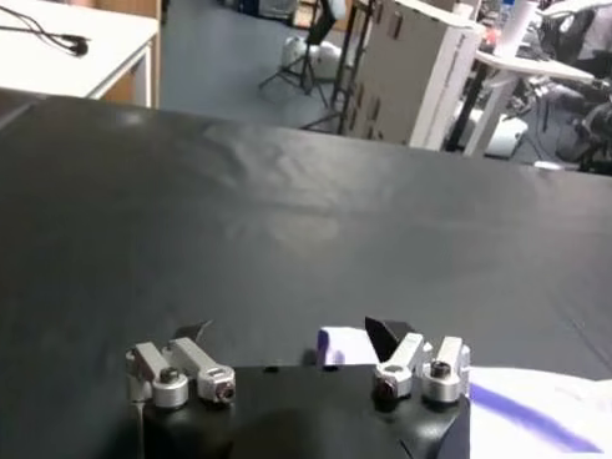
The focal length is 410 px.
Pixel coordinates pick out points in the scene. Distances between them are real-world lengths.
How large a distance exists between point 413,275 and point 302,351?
13.4cm

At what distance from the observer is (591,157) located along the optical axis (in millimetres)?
2108

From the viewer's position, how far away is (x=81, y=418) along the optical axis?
0.200 m

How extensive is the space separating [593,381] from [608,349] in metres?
0.046

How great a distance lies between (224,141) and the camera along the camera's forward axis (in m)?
0.481

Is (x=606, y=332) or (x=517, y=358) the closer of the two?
(x=517, y=358)

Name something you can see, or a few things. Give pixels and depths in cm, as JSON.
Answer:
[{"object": "cloth", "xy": [526, 414], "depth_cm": 23.6}]

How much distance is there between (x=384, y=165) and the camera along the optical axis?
514 mm

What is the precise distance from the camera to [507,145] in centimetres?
280.4

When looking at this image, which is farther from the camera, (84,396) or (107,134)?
(107,134)

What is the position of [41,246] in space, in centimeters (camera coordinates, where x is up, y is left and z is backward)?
(-1.2, 19.6, -28.9)

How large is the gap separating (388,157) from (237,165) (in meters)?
0.202

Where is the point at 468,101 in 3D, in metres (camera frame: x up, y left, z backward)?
(0.704, -0.889, -2.320)

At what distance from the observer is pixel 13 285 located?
0.840ft

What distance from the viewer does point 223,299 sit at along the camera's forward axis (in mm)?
285

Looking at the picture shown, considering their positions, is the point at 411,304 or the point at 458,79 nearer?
the point at 411,304

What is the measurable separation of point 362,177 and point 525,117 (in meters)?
3.809

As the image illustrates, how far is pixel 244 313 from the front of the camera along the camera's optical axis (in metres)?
0.279
